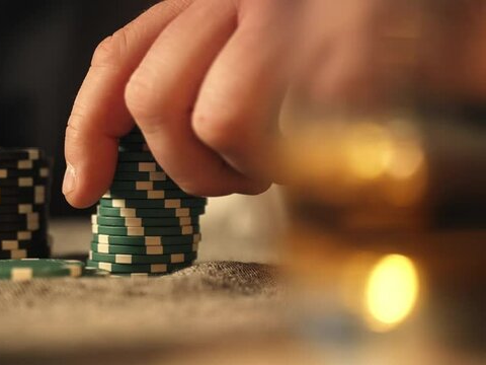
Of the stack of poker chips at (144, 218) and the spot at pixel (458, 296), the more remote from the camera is the stack of poker chips at (144, 218).
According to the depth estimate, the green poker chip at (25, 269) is 43.0 cm from the camera.
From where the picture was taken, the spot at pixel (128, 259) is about 47.7 cm away.
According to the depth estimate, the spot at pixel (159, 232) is 47.8 cm from the camera.
